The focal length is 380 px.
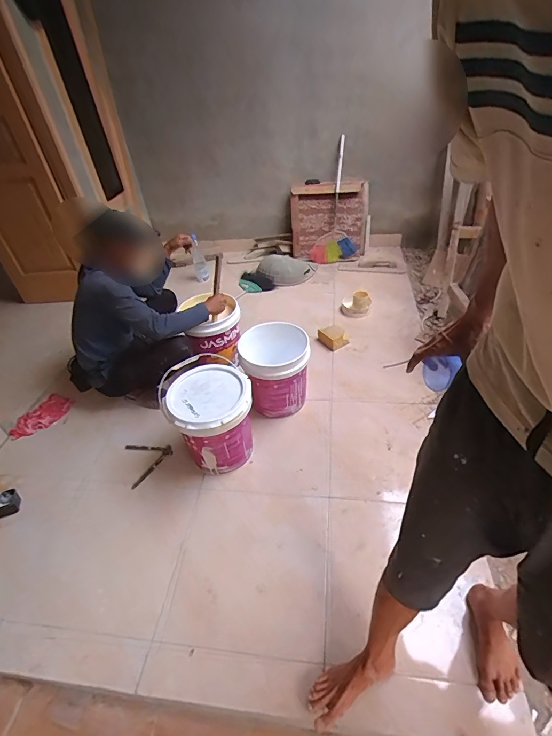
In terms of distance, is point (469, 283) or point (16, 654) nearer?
point (16, 654)

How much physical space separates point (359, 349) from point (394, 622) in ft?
4.546

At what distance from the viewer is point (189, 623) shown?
113.7 centimetres

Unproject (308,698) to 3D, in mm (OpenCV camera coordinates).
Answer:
(84, 861, 990)

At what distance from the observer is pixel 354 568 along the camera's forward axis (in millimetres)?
1233

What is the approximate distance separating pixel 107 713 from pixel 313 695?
557 millimetres

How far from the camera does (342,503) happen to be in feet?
4.597

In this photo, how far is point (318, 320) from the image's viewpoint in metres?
2.377

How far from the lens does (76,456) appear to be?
1648 mm

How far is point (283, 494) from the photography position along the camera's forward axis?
145.8cm

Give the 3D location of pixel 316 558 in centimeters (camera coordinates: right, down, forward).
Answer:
(13.5, 64.0, 127.7)

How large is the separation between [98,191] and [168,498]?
76.68 inches

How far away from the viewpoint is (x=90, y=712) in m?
1.020

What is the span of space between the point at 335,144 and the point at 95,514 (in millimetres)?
2567

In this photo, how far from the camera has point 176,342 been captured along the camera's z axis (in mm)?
1647

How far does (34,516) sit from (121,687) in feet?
2.267

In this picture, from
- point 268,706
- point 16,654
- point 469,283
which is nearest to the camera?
point 268,706

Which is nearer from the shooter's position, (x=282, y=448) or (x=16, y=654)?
(x=16, y=654)

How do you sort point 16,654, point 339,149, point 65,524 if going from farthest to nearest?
point 339,149 → point 65,524 → point 16,654

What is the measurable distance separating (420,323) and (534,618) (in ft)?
5.688

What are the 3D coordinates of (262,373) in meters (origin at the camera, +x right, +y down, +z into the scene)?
(-0.055, 0.023, 1.540)

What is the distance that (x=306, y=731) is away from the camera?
3.144 feet

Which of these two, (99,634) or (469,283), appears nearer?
(99,634)
